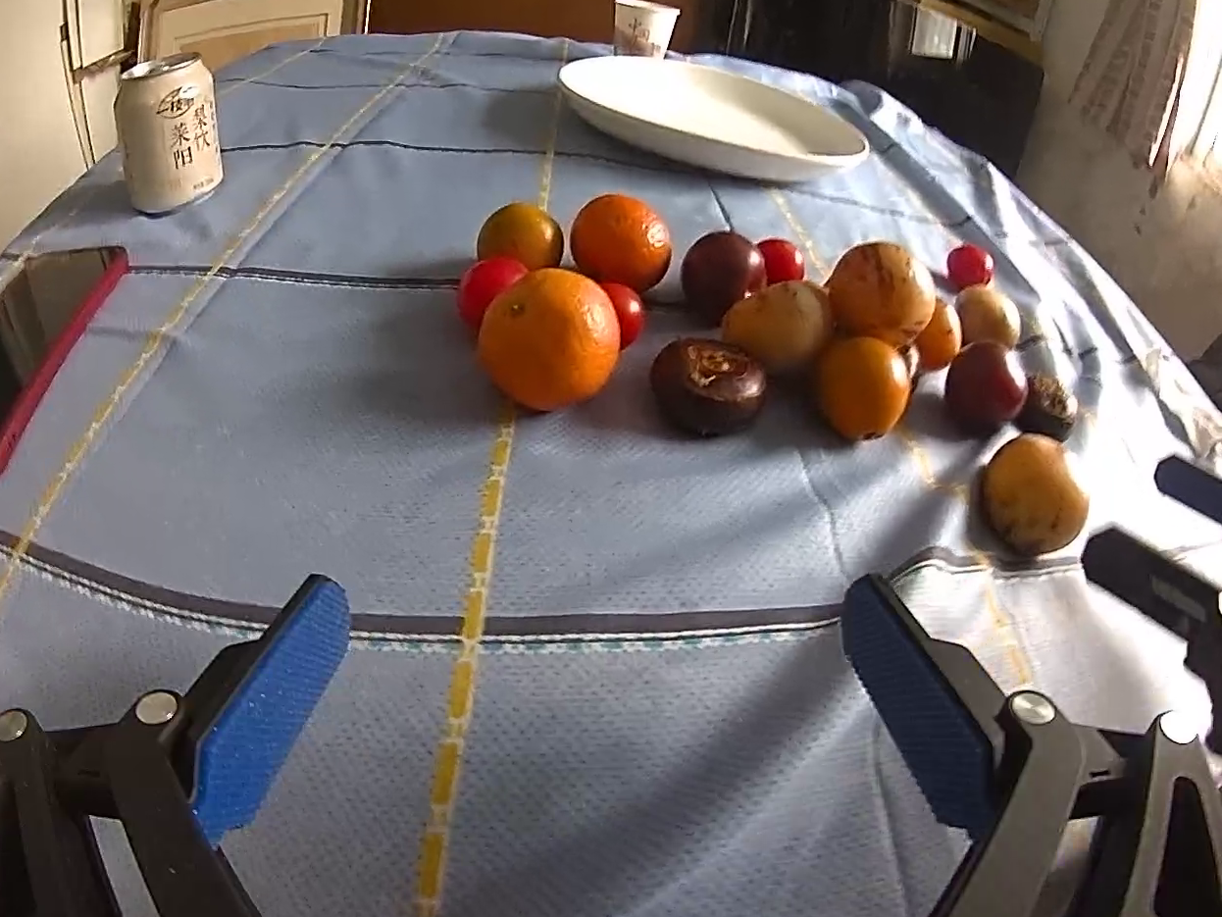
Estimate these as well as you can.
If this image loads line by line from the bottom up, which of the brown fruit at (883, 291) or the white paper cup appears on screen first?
The brown fruit
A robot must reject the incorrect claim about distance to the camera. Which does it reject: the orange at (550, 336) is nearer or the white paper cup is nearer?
The white paper cup is nearer
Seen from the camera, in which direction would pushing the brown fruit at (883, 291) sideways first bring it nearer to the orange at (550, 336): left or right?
Left
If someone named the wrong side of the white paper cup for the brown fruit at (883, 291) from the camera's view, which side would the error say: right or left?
Left
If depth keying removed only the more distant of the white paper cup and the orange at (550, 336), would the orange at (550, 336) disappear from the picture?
No
